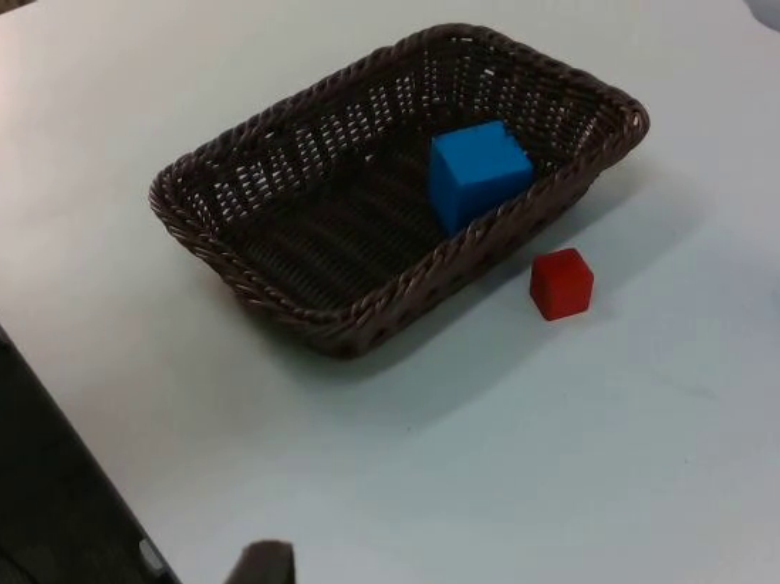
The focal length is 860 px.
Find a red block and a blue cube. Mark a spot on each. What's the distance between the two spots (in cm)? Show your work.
Red block: pixel (560, 282), depth ≈ 51.6 cm
Blue cube: pixel (478, 171), depth ≈ 53.6 cm
Gap across the image ≈ 8.4 cm
Depth gap = 53.6 − 51.6 = 2.0 cm
Distance = √(gap across the image² + depth gap²) = √(8.4² + 2.0²) = 8.6 cm
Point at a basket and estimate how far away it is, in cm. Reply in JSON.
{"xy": [347, 340], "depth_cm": 47.5}
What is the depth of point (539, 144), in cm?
62.5
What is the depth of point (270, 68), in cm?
75.3
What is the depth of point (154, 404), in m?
0.511
